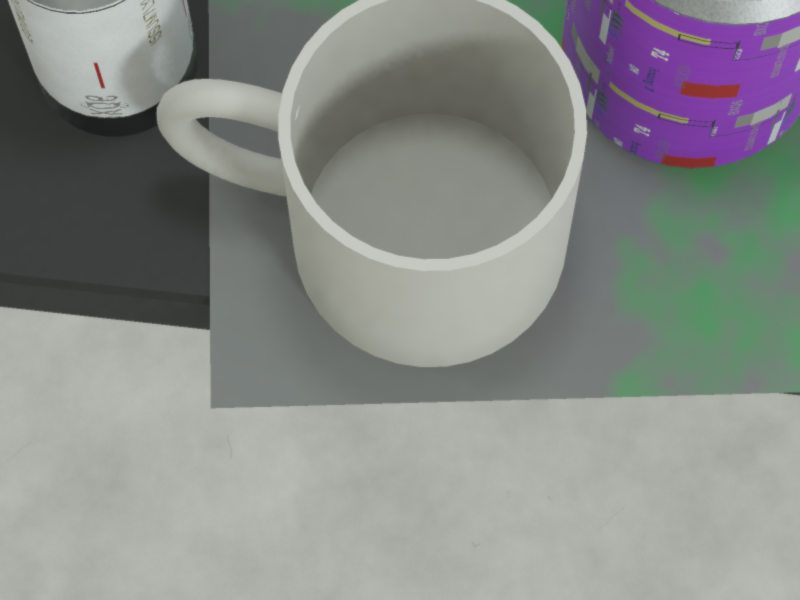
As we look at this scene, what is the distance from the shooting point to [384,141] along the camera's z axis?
2.353ft

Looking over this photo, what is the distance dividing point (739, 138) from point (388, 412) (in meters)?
0.872

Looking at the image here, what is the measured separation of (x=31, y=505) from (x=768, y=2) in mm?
995

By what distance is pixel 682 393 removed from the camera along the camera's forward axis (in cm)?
69.9

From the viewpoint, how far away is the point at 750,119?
0.683m

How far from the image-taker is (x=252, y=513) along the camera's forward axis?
60.44 inches

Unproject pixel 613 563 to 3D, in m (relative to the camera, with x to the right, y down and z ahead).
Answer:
(0.130, 0.160, 1.525)

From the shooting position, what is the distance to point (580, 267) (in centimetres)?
71.0

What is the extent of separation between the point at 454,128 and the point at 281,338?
0.079m

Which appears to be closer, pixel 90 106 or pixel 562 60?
pixel 562 60

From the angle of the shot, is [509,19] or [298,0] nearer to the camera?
[509,19]

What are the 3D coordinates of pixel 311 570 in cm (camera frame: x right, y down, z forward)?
(-5.4, 16.4, 152.4)

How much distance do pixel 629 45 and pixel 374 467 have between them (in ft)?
2.989

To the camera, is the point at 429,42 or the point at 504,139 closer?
the point at 429,42

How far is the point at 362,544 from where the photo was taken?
152.9cm

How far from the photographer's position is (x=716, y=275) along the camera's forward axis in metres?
0.709

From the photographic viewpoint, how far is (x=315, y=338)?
70.4cm

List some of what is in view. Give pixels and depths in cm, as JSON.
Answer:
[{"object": "mug", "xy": [413, 170], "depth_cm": 71.4}]
